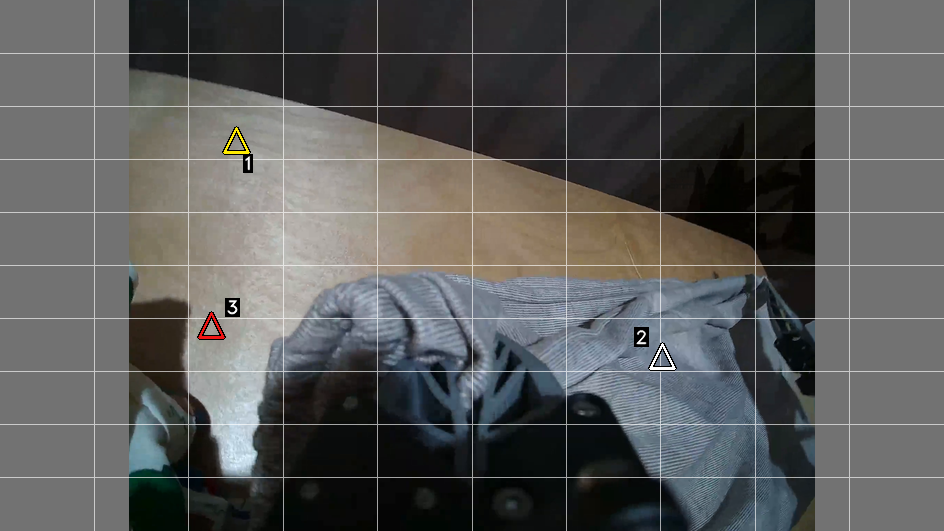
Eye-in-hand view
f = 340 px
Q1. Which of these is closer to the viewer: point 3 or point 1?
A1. Looks like point 3.

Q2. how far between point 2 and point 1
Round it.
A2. About 0.32m.

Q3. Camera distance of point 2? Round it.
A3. Depth: 0.23m.

